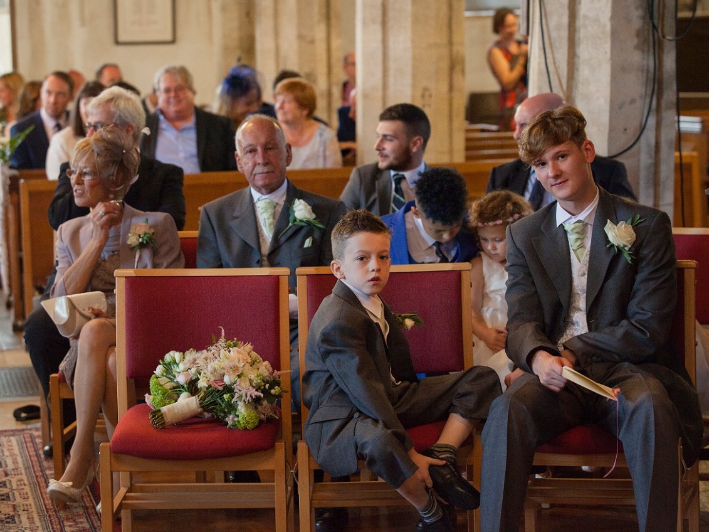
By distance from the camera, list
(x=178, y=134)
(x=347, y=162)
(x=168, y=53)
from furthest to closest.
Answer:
1. (x=168, y=53)
2. (x=347, y=162)
3. (x=178, y=134)

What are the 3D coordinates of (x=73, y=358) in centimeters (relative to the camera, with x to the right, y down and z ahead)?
(-111, 36, 405)

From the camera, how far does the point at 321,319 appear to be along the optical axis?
3.38 meters

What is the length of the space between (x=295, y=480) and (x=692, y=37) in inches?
407

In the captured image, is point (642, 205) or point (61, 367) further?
point (61, 367)

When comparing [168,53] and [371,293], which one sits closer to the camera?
[371,293]

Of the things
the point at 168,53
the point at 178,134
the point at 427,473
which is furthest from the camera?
the point at 168,53

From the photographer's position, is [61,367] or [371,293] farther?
[61,367]

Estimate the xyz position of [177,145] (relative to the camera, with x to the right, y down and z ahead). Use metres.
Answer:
(-1.16, -0.79, 6.72)

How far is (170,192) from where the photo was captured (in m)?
4.93

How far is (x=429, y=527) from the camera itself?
3.21 m

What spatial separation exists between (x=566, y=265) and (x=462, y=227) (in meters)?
0.89

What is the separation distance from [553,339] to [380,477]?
0.81m

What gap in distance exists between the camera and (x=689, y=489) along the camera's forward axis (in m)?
3.39

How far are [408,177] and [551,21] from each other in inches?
53.2

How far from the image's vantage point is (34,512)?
397 cm

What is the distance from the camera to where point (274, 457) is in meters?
3.32

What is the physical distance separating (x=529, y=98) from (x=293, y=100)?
2.42 meters

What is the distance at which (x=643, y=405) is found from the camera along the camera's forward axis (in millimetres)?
3105

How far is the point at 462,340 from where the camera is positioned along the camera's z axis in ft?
12.0

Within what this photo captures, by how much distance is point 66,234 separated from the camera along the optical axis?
430 cm

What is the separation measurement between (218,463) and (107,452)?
0.35 metres

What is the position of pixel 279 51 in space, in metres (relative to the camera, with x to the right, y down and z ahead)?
(-0.92, -2.61, 12.56)
